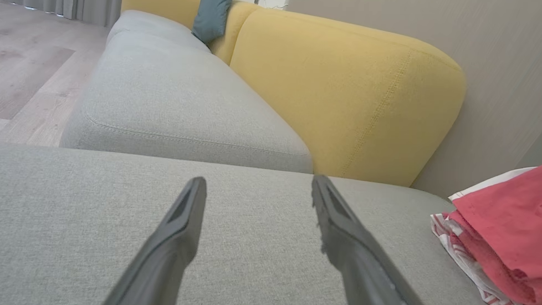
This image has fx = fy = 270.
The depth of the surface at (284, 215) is 336 mm.
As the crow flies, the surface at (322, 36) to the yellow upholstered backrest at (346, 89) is 251 mm.
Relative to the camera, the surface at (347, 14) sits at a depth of 1250 mm.
